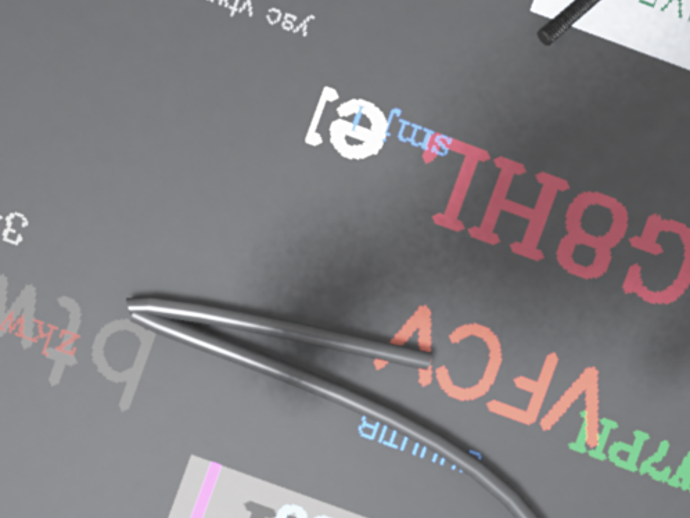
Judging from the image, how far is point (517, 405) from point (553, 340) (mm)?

Approximately 24 mm.

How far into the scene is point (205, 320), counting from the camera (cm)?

Approximately 21.4 cm.

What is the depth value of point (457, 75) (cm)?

Roughly 22.1 cm from the viewpoint.

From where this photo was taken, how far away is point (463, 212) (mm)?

Its depth is about 220 mm.

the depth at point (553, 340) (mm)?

That's 219 mm.

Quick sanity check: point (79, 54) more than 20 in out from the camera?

Nope

